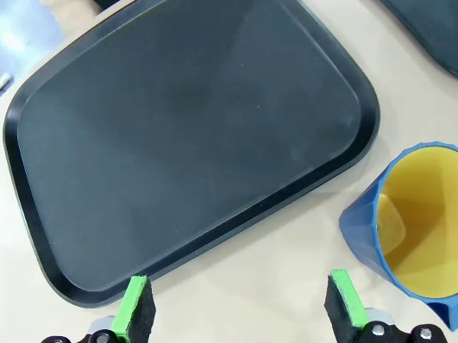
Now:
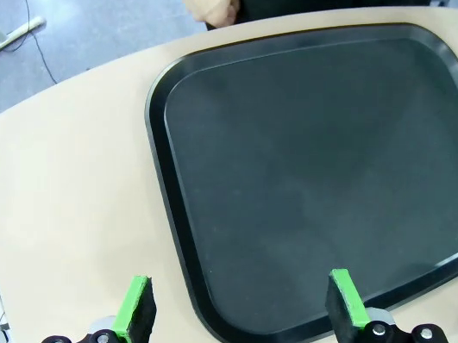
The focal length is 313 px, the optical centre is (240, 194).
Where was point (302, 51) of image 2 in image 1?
[104, 38]
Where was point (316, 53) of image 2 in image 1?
[115, 33]
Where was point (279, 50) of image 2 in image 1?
[86, 46]
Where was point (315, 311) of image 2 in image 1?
[136, 260]
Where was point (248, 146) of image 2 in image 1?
[66, 132]
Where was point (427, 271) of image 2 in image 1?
[255, 200]
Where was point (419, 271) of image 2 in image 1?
[243, 200]
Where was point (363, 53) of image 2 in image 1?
[158, 13]
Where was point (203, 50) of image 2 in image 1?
[33, 73]
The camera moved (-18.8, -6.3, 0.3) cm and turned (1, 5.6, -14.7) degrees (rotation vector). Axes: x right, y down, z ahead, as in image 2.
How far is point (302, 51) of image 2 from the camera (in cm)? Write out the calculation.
In image 1: (104, 38)
Lens distortion: too large to triangulate
Estimated depth ≈ 27.5 cm
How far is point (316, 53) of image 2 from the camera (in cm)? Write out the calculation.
In image 1: (115, 33)
Lens distortion: too large to triangulate
Estimated depth ≈ 27.5 cm
